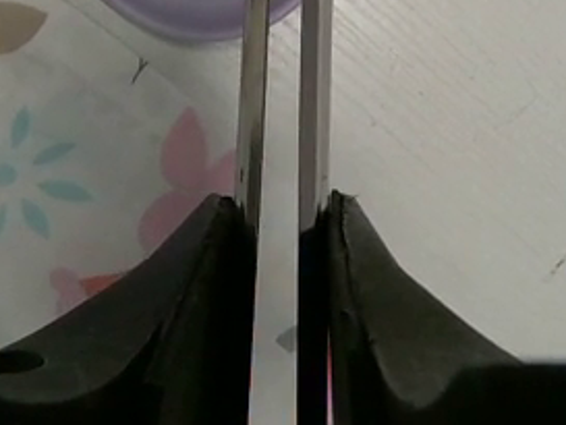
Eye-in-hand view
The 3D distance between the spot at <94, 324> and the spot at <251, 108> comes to 14.2 centimetres.
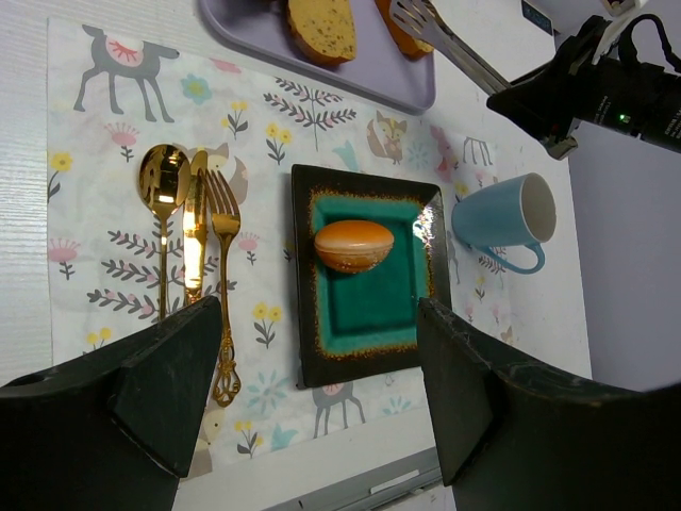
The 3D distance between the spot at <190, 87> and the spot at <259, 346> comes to 23.2 centimetres.
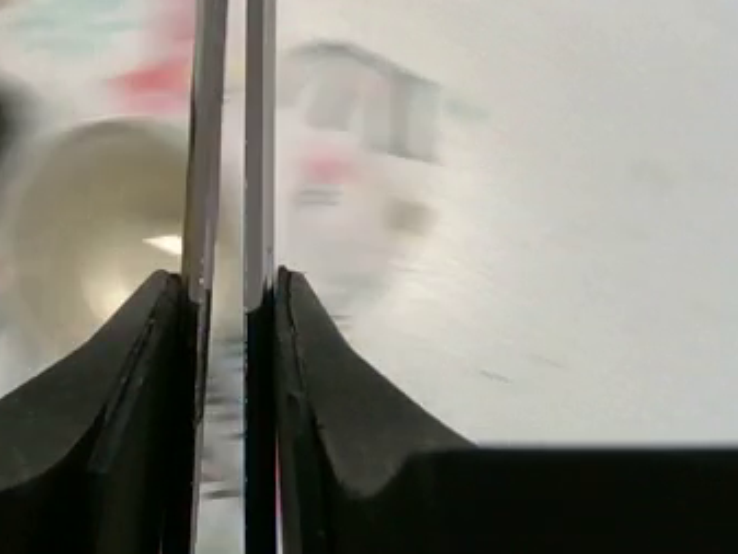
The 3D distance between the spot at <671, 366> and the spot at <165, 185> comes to 21.9 centimetres.
